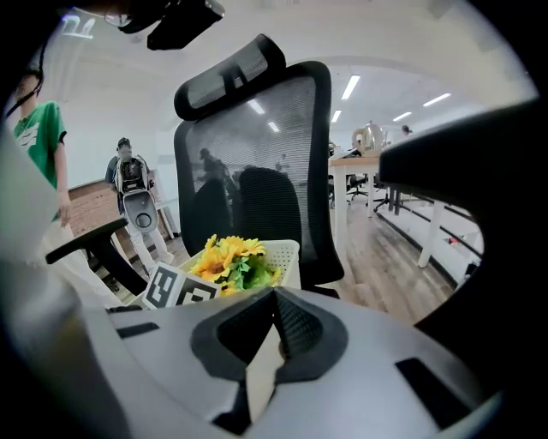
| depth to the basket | 289 millimeters |
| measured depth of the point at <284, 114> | 250 millimeters |
